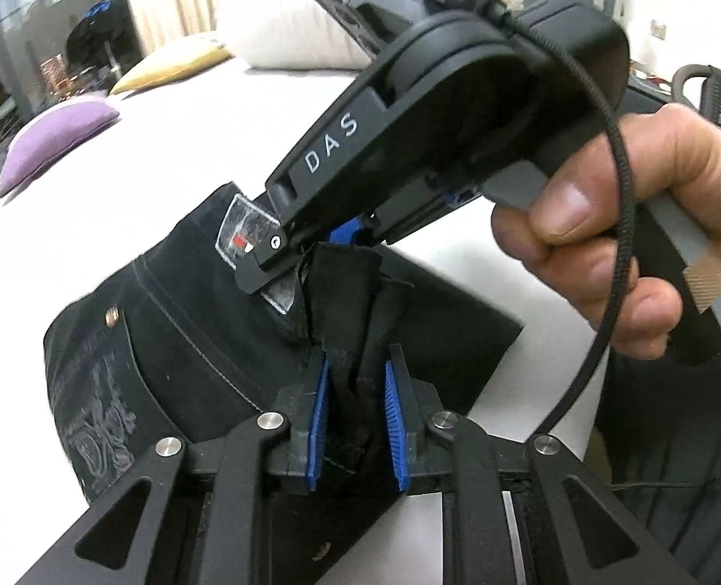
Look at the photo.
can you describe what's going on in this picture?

a gripper with blue pads is closed around a folded piece of black clothing lying on a white surface. a person's hand on the right is holding another black gripping device marked 'das', which is also at the cloth. a few cushions sit in the background.

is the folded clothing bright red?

no, the clothing is black.

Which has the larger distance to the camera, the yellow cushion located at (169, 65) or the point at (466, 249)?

the yellow cushion located at (169, 65)

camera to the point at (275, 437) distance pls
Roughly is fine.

7 centimeters

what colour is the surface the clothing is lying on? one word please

white

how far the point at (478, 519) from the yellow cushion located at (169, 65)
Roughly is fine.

123 centimeters

